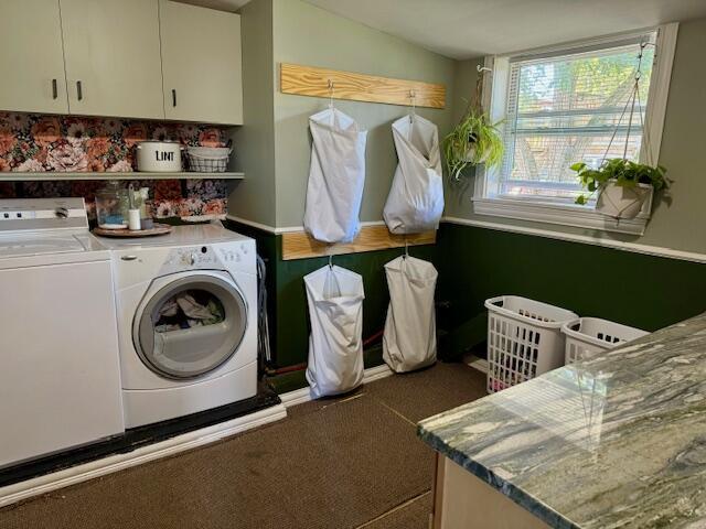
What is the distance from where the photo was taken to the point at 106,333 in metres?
2.17

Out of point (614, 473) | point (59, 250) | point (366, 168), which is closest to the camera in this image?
point (614, 473)

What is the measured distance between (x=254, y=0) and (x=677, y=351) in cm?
252

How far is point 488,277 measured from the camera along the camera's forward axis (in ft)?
10.6

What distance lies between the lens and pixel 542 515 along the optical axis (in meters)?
0.74

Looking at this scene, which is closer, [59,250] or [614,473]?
[614,473]

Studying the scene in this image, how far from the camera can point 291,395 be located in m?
2.84

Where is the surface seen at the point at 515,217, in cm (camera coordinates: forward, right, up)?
(300, 99, 29)

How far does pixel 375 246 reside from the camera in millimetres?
3113

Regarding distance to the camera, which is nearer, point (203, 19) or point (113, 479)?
point (113, 479)

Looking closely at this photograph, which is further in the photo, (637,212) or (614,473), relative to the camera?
(637,212)

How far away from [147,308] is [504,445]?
6.02 feet

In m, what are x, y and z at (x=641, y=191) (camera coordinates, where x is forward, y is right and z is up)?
(2.29, 1.35, 0.34)

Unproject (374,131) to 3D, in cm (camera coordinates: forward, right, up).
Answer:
(296, 13, 80)

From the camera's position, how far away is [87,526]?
1.91 m

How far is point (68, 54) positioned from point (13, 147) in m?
0.62

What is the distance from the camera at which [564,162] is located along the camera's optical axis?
112 inches

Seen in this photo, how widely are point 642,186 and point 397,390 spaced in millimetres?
1731

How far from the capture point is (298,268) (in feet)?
9.22

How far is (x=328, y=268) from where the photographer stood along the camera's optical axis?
9.43 ft

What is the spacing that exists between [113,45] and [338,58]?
115cm

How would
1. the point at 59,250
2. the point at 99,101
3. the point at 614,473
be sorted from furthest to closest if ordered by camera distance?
the point at 99,101, the point at 59,250, the point at 614,473

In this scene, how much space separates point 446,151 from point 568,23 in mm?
1048
